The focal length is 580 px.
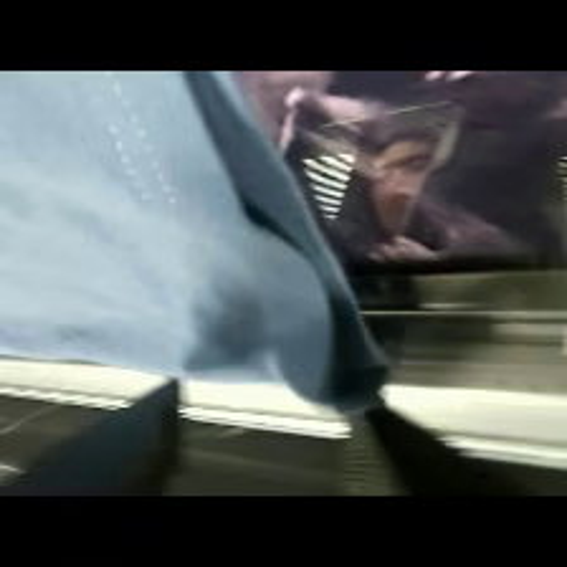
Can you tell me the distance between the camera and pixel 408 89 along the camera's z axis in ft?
0.32

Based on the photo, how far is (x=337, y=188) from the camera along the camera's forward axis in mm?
121

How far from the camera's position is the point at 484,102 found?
3.75 inches

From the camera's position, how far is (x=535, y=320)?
0.14m

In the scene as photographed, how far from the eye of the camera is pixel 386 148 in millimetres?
109

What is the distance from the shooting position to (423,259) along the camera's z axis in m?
0.13

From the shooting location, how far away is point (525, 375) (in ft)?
0.53

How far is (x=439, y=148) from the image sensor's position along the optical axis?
4.15 inches

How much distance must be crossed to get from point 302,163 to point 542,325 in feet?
0.24

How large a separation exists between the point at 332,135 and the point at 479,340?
2.94 inches

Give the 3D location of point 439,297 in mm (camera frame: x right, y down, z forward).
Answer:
(47, -4, 142)

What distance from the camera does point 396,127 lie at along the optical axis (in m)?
0.10

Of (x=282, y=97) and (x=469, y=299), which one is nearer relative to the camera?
(x=282, y=97)

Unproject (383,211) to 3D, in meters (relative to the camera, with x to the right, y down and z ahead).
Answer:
(0.029, -0.022, 0.123)

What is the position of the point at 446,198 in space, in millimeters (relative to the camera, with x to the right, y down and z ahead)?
(40, -23, 115)

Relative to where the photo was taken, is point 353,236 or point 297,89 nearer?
point 297,89

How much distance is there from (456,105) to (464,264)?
0.140ft

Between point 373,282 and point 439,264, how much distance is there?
18mm

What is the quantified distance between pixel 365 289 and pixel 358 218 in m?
0.03

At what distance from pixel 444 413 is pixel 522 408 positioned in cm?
2.5

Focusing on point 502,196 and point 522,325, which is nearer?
point 502,196
